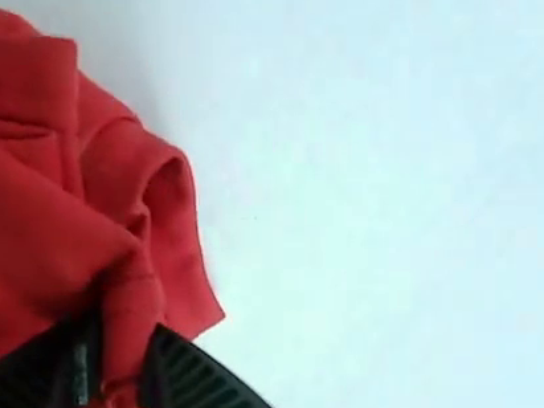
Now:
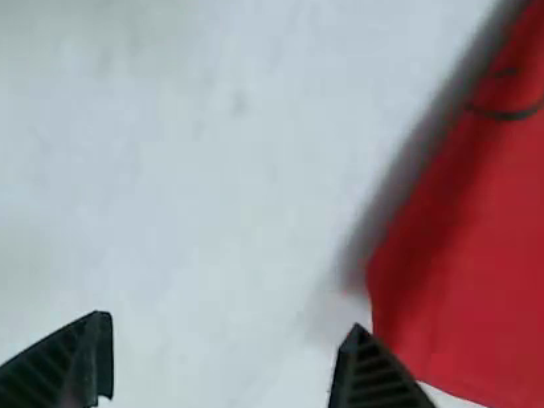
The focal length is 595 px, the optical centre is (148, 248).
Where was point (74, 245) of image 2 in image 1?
out of view
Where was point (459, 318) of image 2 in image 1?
out of view
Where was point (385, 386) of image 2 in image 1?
on the gripper
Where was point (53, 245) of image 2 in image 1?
out of view
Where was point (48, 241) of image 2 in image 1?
out of view
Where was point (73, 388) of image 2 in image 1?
on the gripper
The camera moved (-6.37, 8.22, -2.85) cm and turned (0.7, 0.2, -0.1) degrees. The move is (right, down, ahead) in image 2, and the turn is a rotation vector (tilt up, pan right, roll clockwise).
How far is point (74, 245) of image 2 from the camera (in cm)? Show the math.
Same point in image 1: out of view, so can't triangulate
Depth by eye ≈ 21.2 cm
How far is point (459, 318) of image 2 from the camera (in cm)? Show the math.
Same point in image 1: out of view, so can't triangulate
Depth by eye ≈ 19.4 cm
